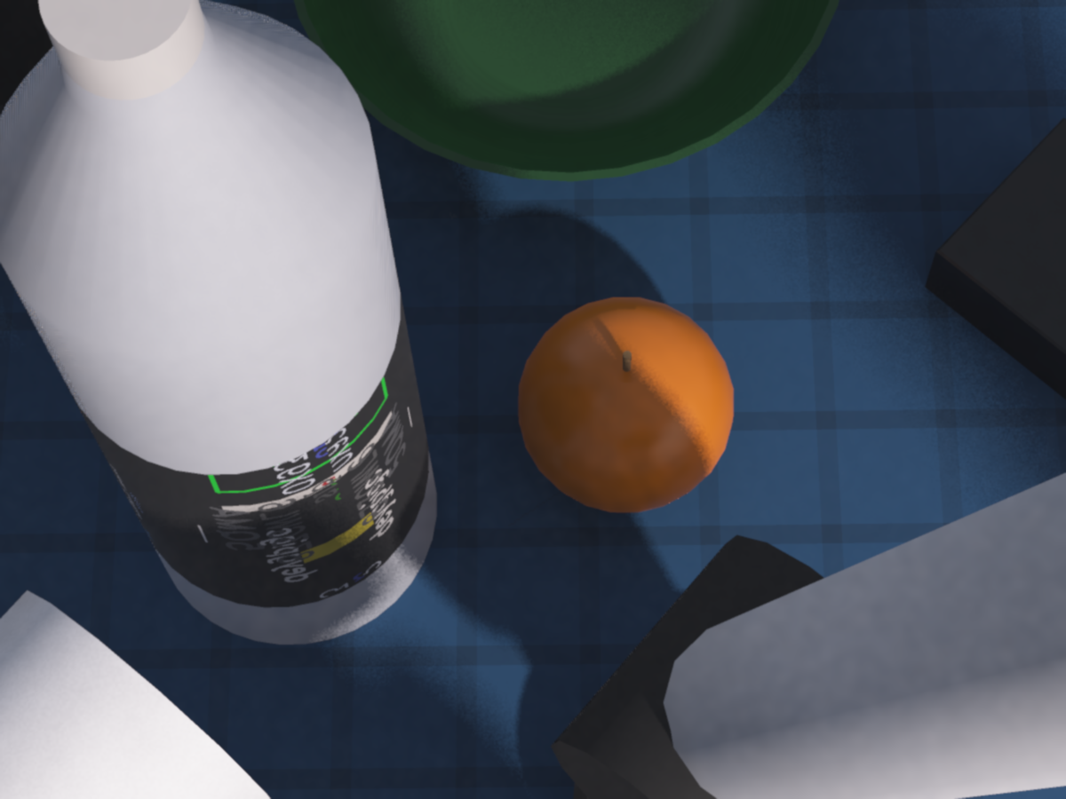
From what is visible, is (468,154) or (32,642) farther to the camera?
(468,154)

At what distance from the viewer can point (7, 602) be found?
0.76 metres

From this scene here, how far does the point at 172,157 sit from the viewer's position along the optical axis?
0.51 metres

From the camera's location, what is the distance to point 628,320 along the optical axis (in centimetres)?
73.0

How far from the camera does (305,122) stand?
531 mm

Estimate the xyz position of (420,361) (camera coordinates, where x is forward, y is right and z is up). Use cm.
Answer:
(78.8, -3.6, 1.2)

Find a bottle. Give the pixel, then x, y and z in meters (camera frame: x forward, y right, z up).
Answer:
(224, 305), at (0.532, -0.066, 0.020)

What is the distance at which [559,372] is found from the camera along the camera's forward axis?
28.58 inches

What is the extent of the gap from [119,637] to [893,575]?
376 mm

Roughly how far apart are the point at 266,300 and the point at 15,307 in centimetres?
28.4

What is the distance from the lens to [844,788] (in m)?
0.49

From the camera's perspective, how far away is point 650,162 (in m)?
0.76

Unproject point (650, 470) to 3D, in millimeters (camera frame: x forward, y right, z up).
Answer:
(723, 34, -21)

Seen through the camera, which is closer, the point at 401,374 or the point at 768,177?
the point at 401,374

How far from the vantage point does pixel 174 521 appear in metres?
0.66

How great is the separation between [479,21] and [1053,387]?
22.4cm

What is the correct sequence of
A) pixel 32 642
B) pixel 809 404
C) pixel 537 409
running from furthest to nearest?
pixel 809 404 > pixel 537 409 > pixel 32 642

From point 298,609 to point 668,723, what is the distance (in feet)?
0.55
